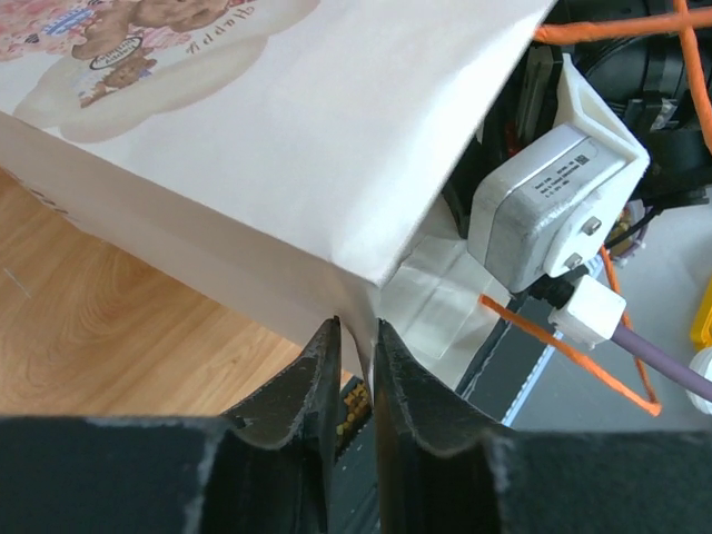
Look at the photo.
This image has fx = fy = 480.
**Question:** Now determine: the spot at (55,384) or the spot at (520,138), which is farther from the camera?
**Answer:** the spot at (55,384)

**Question:** The spot at (68,126): more than 9.4 centimetres from the lens or not?
**Answer:** yes

**Question:** Depth estimate for the spot at (474,85), please. Give it in cm. Roughly is fine.
**Answer:** about 12 centimetres

**Question:** Is the spot at (157,122) nearer the camera than the spot at (655,58) is?
**Answer:** yes

**Question:** How far into the scene is the spot at (590,300), counting from the camera? Give it in cm. Roughly is fine.
**Answer:** about 17 centimetres

**Question:** distance from the spot at (68,126) to the spot at (590,300)? Give it in cm. Roughly is fine.
**Answer:** about 18 centimetres

